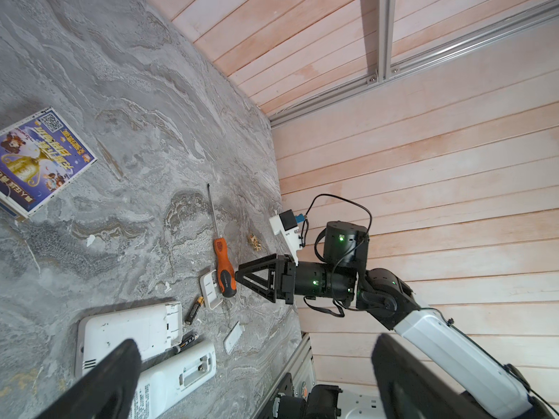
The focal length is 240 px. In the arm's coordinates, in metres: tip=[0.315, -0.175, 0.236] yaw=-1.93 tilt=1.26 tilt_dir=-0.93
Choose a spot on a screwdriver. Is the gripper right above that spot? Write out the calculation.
Screwdriver: pixel (225, 272)
Where the gripper would land: (14, 347)
Error right in the picture ≈ 0.261 m
Error up in the picture ≈ 0.109 m
Picture right, in the arm's axes = (cos(yaw), sin(yaw)) = (cos(-1.93), sin(-1.93)) = (-0.352, -0.936)
Picture up, in the arm's axes = (-sin(yaw), cos(yaw)) = (0.936, -0.352)
Move = error right × picture right + error up × picture up = 0.261 × (-0.352, -0.936) + 0.109 × (0.936, -0.352) = (0.010, -0.283) m
Target = tip + move = (0.315, -0.175) + (0.010, -0.283) = (0.325, -0.458) m
Distance to move = √(0.010² + (-0.283)²) = 0.283 m
Lined up (within 0.02 m)? 0.283 ≥ 0.02, so no
